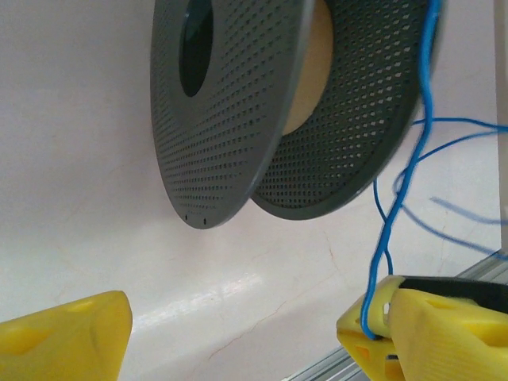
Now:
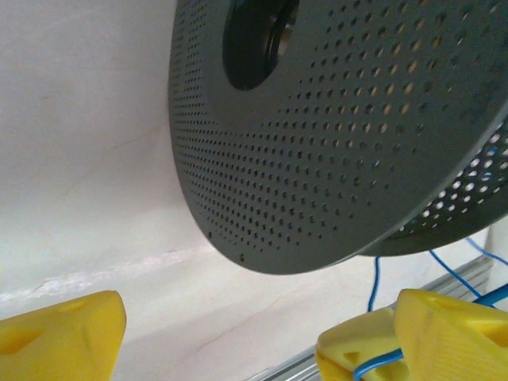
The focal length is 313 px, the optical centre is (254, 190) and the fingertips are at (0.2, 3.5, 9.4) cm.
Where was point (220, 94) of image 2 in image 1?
[180, 104]
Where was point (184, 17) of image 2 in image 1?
[156, 59]
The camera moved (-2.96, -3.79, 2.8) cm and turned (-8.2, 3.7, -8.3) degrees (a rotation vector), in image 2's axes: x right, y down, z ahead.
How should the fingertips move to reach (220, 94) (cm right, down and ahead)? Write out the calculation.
Match in image 1: (180, 104)
Lens distortion: small
Without the rotation = (180, 104) rotated by (8.2, -3.7, 8.3) degrees = (171, 39)
Disparity in y = 39 - 94 = -55 px
Pixels from centre = 39 - 190 = -151 px
Depth = (focal length * move down - pixels from centre * move ahead) / disparity = (313 * (-3.79) - (-151) * 2.8) / (-55) = (-1186.27 - (-422.8)) / (-55) = -763.47 / (-55) = 13.9 cm
Right of the camera = (x - centre x) * depth / focal length = (220 - 254) * 13.9 / 313 = -1.5 cm
Down from the camera = (y - centre y) * depth / focal length = (94 - 190) * 13.9 / 313 = -4.3 cm
Offset = (right, down, depth) - fingertips = (-1.5, -4.3, 13.9) - (0.2, 3.5, 9.4) = (-1.7, -7.8, 4.5) cm
Between the fingers? no
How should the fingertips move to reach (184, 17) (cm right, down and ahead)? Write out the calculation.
Match in image 1: (156, 59)
Lens distortion: small
Without the rotation = (156, 59) rotated by (8.2, -3.7, 8.3) degrees = (150, -17)
Disparity in x = 150 - 184 = -34 px
Pixels from centre = 150 - 254 = -104 px
Depth = (focal length * move right - pixels from centre * move ahead) / disparity = (313 * (-2.96) - (-104) * 2.8) / (-34) = (-926.48 - (-291.2)) / (-34) = -635.28 / (-34) = 18.7 cm
Right of the camera = (x - centre x) * depth / focal length = (184 - 254) * 18.7 / 313 = -4.2 cm
Down from the camera = (y - centre y) * depth / focal length = (17 - 190) * 18.7 / 313 = -10.3 cm
Offset = (right, down, depth) - fingertips = (-4.2, -10.3, 18.7) - (0.2, 3.5, 9.4) = (-4.4, -13.8, 9.3) cm
Between the fingers? no
